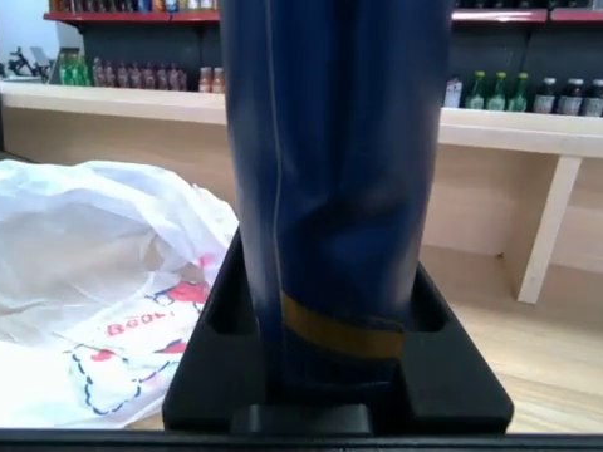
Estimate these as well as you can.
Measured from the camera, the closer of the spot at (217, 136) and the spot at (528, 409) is the spot at (528, 409).
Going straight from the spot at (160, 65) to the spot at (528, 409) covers 82.3 inches.
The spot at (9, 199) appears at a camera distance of 14.9 inches.
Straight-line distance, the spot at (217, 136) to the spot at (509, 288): 16.7 inches.
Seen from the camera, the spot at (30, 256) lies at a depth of 16.5 inches.
